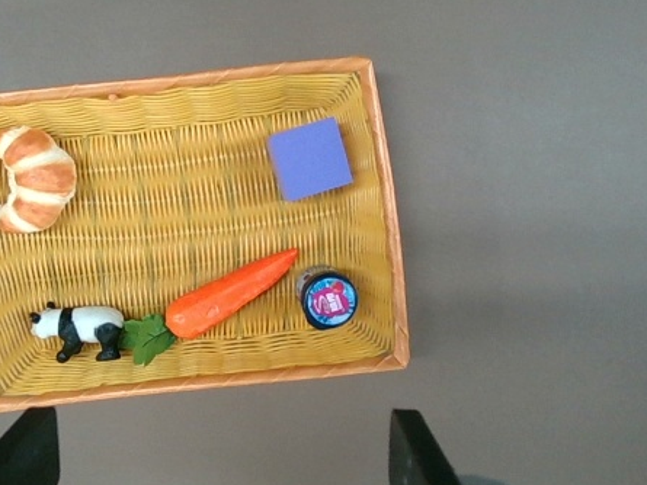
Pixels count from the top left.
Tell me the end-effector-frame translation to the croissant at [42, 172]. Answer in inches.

Move 7.3 in left, 3.3 in up and 13.8 in forward.

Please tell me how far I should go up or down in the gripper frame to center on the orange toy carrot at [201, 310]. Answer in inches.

You'd move 1.8 in down.

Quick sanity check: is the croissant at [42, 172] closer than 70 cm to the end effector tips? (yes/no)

yes

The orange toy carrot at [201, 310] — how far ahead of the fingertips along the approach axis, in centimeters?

Looks like 36.6 cm.

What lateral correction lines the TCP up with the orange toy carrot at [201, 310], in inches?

Should be 1.8 in left.

